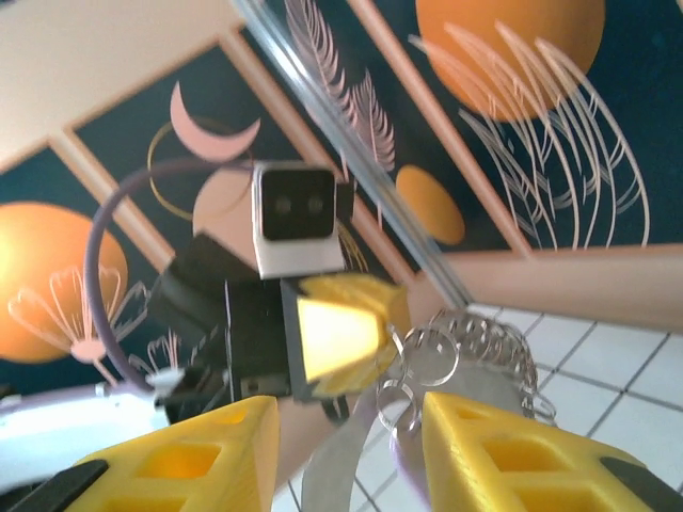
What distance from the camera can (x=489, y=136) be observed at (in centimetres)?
56.7

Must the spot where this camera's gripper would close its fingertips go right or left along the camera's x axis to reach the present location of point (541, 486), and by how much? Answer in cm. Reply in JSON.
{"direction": "right", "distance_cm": 2.5}

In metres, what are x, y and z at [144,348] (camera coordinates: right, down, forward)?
(-0.351, 0.157, 0.749)

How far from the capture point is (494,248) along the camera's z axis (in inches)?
28.76

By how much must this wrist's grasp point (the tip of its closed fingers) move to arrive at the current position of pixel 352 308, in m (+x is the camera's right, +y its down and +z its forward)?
(0.002, -0.016, 0.070)

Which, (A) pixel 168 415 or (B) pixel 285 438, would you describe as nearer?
(A) pixel 168 415

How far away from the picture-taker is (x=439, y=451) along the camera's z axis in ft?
0.259

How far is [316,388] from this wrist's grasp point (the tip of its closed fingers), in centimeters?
8.2

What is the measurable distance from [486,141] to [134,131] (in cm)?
59.4

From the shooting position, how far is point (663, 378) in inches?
18.27

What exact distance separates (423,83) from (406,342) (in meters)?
0.531

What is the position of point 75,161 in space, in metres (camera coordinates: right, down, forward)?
(-0.454, -0.169, 0.713)

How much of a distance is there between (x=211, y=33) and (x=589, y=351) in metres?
0.829

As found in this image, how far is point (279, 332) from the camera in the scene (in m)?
0.223

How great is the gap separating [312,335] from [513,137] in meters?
0.472

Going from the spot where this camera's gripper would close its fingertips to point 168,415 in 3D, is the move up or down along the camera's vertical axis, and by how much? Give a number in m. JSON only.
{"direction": "down", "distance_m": 0.077}

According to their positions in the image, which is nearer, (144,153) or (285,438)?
(144,153)

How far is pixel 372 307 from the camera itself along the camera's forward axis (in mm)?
163

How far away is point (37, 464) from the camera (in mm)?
310

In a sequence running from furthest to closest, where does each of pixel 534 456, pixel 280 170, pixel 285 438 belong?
1. pixel 285 438
2. pixel 280 170
3. pixel 534 456

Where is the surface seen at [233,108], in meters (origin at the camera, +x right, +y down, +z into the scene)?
(-0.206, -0.290, 0.801)

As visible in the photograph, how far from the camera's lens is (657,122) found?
0.389 metres

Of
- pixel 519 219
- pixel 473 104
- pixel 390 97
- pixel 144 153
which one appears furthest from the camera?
pixel 144 153

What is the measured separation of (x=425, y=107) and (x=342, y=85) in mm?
206

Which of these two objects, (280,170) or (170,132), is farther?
(170,132)

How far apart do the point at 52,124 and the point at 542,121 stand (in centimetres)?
75.3

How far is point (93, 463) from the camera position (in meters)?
0.064
